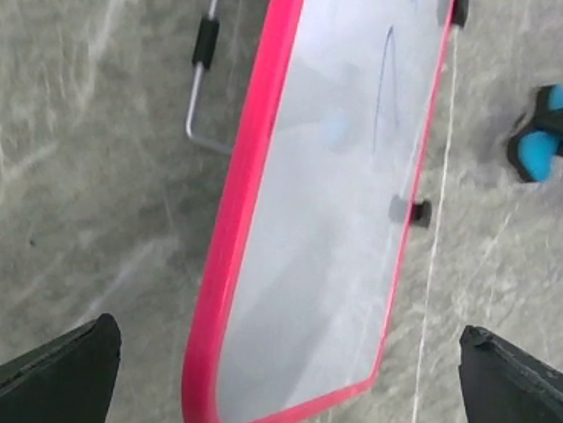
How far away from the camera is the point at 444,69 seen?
44.7cm

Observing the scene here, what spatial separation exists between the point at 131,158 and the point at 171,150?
23mm

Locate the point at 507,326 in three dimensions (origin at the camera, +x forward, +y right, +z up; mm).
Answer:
(483, 189, -95)

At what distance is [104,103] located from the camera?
31.0 cm

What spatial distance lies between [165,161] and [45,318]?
3.97 inches

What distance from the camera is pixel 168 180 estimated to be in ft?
1.070

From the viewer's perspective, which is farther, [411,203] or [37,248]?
[411,203]

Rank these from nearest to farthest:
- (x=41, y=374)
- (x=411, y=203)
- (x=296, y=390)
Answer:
(x=41, y=374)
(x=296, y=390)
(x=411, y=203)

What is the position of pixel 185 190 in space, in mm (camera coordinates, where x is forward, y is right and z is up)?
(331, -52, 11)

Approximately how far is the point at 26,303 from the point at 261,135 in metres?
0.204

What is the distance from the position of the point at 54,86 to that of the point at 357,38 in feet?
0.561

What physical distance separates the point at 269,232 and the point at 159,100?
8.09 inches

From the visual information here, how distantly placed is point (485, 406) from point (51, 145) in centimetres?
24.2

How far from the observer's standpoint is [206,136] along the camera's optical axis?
1.113ft

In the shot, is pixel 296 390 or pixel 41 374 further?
pixel 296 390

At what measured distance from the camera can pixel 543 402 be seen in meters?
0.090

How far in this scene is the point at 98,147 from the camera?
0.307 metres

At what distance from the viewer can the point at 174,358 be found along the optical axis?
324 millimetres

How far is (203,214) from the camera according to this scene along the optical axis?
0.337 meters

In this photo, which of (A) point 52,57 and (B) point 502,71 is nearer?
(A) point 52,57

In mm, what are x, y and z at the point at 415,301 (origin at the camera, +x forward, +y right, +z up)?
(425, 97, -65)

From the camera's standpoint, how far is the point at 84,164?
0.303 m

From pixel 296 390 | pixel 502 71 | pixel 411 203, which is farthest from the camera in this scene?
pixel 502 71
